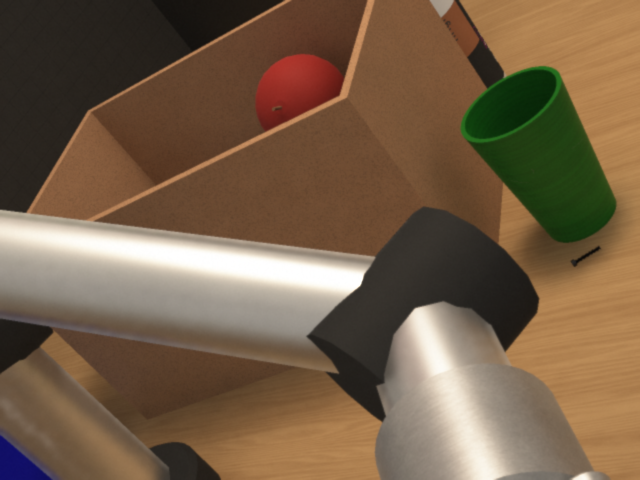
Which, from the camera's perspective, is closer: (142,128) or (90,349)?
(90,349)

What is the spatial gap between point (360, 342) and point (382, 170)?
0.22 meters

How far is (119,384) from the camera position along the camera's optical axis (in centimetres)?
79.8

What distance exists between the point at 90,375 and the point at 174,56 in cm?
49.8

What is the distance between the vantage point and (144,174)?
0.91 m

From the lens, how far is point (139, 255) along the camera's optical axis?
18.75 inches

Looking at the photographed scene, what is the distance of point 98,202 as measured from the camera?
851 mm

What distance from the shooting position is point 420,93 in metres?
0.69

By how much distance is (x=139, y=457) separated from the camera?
66.2cm

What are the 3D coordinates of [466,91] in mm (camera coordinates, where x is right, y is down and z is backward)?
(105, -107, -768)

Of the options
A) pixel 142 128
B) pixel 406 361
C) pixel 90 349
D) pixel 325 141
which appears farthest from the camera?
pixel 142 128

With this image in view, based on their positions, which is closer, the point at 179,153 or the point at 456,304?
the point at 456,304

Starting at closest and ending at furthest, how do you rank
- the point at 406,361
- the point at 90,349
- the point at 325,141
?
the point at 406,361
the point at 325,141
the point at 90,349

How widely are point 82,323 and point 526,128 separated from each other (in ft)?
0.91

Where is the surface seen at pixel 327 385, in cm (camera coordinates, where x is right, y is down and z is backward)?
(0.5, 9.7, -71.4)

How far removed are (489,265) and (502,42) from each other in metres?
0.53

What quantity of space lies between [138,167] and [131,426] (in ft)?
0.73

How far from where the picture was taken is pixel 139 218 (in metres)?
0.69

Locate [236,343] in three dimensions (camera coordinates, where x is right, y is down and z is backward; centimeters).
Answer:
(-3.6, 4.5, -46.3)

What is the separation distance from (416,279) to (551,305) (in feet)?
0.76

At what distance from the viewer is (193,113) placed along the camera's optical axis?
2.838 feet

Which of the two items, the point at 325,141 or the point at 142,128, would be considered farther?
the point at 142,128

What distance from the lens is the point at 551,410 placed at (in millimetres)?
368
